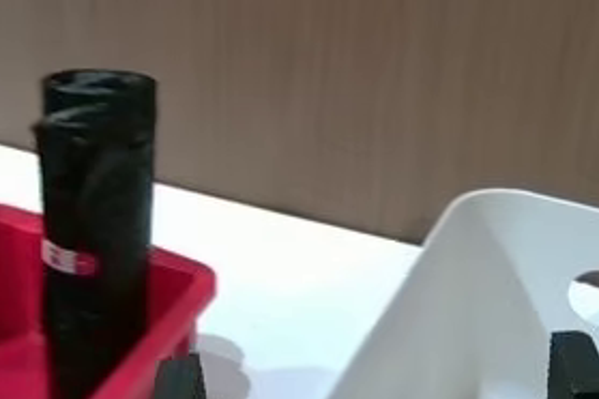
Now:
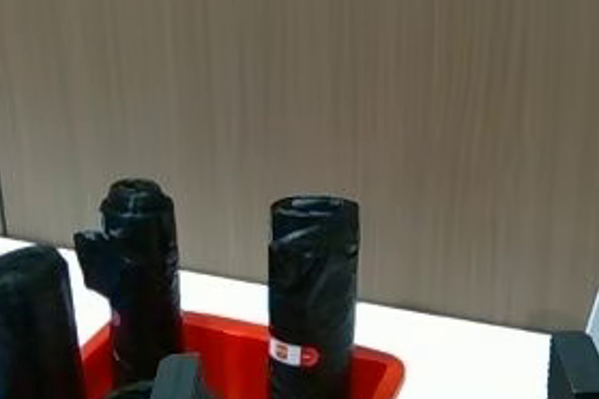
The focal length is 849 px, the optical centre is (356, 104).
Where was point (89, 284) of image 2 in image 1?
out of view
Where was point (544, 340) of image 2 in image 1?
[420, 252]
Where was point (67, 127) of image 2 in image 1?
out of view
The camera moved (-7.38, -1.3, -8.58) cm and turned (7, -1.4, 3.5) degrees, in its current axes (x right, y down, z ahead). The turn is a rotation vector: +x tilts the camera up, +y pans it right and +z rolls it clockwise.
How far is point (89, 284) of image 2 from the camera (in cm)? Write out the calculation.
Same point in image 1: out of view, so can't triangulate
Depth ≈ 45.2 cm
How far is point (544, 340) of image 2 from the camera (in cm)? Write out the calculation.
Same point in image 1: (420, 252)
Lens distortion: small
Without the rotation = (420, 252) rotated by (-7, 1.4, -3.5) degrees = (456, 357)
Parallax in x = 456 - 544 = -88 px
Pixels from centre = 456 - 356 = 100 px
Depth = (focal length × move right - pixels from centre × move ahead) / parallax = (849 × (-7.38) - 100 × (-8.58)) / (-88) = (-6265.62 - (-858)) / (-88) = -5407.62 / (-88) = 61.5 cm
